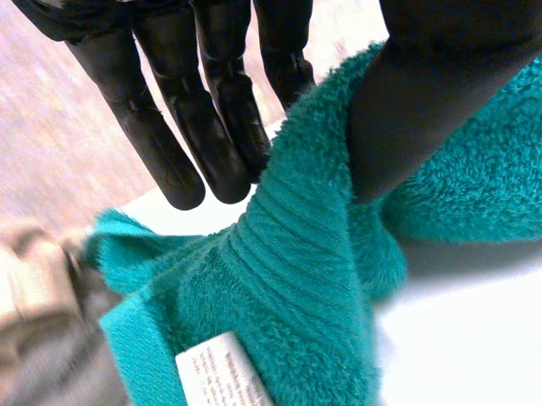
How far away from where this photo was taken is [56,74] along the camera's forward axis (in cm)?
47.6

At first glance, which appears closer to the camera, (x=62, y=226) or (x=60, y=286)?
(x=60, y=286)

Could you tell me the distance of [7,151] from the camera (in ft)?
1.58

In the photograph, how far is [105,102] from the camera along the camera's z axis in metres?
0.51

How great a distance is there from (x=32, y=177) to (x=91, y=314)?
0.41 metres

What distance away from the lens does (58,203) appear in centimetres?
52.8

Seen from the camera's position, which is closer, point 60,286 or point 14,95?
point 60,286

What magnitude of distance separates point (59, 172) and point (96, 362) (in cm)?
43.0

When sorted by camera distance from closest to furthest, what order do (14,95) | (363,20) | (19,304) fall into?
(19,304), (14,95), (363,20)

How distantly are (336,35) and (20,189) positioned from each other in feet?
1.96

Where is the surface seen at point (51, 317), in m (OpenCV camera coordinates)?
(-0.126, 0.064, 0.187)

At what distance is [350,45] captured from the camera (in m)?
0.64

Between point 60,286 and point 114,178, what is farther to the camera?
point 114,178

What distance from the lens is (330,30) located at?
0.62 meters

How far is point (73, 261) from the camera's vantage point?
232mm

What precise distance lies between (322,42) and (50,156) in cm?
50.4

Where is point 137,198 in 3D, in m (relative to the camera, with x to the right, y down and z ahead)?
(-0.229, -0.013, 0.567)

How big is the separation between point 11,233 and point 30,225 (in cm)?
4.1

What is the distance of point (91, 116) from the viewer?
20.13 inches

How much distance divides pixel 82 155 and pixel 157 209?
0.565 ft

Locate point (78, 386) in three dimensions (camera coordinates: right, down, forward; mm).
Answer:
(-100, 94, 171)

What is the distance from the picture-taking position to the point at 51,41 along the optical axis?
0.46 metres

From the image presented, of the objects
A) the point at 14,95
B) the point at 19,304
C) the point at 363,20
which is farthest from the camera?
the point at 363,20
